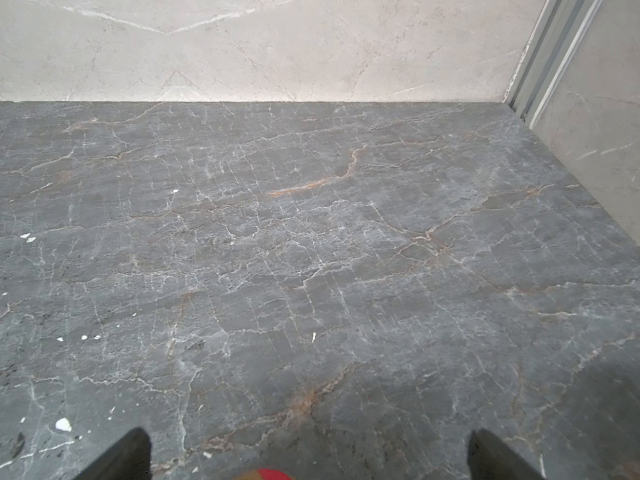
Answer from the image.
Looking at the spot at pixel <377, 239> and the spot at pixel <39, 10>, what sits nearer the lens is the spot at pixel <377, 239>.
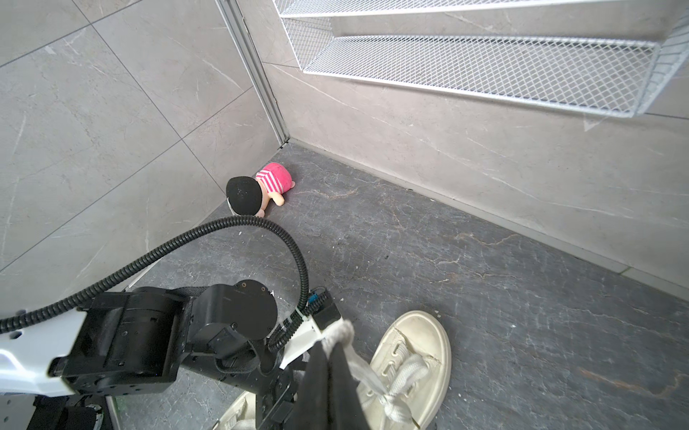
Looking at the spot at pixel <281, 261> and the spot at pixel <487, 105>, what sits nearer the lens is the spot at pixel <487, 105>.
